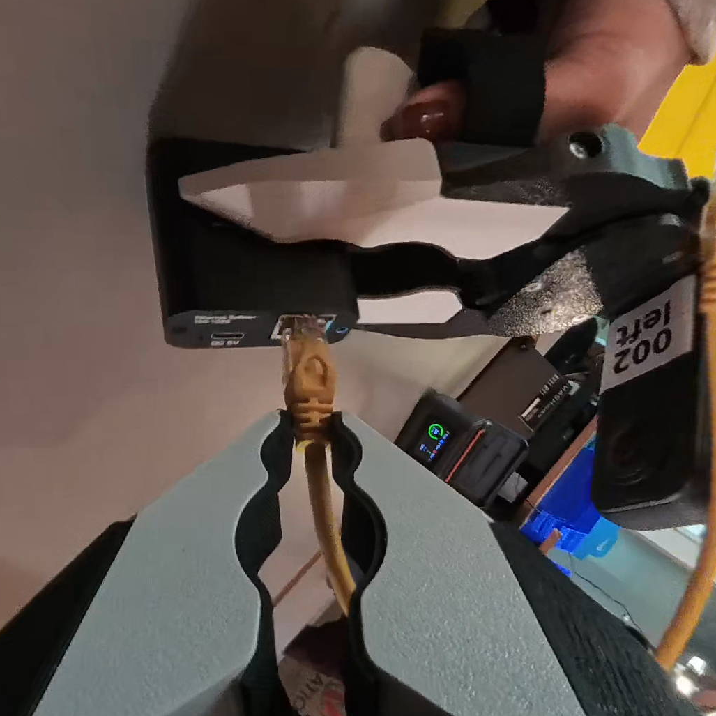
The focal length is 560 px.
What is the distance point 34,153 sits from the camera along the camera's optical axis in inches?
5.60

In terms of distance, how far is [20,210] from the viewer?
145mm

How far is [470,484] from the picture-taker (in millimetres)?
510

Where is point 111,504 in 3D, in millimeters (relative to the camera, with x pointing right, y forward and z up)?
(-106, 226, -65)

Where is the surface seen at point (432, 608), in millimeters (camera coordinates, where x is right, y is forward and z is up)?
(11, 75, -36)

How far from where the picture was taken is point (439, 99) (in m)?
0.167

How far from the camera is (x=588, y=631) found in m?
0.073

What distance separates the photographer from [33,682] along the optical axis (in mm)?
60

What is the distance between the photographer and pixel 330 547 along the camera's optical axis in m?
0.130

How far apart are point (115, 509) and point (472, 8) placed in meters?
0.252

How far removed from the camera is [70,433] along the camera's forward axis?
191 mm

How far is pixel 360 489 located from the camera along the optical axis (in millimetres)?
102

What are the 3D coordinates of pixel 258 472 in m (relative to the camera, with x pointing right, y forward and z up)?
(-0.020, 0.106, -0.024)

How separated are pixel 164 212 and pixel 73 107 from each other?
31mm
